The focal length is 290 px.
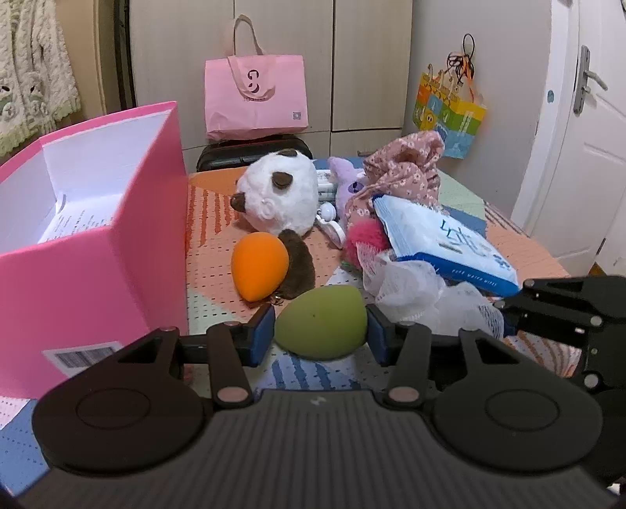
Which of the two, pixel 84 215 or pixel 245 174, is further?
pixel 84 215

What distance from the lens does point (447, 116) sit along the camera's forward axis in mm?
755

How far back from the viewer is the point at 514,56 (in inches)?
21.30

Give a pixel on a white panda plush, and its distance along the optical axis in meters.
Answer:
[282,195], 0.224 meters

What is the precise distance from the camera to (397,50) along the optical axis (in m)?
0.947

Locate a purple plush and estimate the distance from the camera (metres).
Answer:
(348,183), 0.271 metres

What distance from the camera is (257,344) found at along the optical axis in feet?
0.360

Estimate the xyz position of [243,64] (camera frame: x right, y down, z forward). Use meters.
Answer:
(-0.222, -0.546, 0.759)

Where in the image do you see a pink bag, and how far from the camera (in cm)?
(256,98), 78.9 cm

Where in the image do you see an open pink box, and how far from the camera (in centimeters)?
(90,234), 7.1 centimeters

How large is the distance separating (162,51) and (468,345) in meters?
1.031

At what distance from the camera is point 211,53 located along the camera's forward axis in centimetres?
75.3

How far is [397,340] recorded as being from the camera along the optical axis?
106 mm

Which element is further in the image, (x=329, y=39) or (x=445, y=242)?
(x=329, y=39)

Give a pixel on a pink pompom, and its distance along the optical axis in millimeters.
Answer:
(363, 239), 204 millimeters

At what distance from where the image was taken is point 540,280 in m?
0.140

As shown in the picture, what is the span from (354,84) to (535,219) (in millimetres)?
796

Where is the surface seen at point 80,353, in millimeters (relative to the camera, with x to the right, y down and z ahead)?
(-107, 50, 93)

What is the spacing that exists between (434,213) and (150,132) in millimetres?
315

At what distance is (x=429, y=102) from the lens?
83.3cm

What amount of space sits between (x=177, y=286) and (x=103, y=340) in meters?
0.076

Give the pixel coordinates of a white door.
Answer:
[578,137]

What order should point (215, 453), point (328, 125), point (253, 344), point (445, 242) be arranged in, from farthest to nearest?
1. point (328, 125)
2. point (445, 242)
3. point (253, 344)
4. point (215, 453)
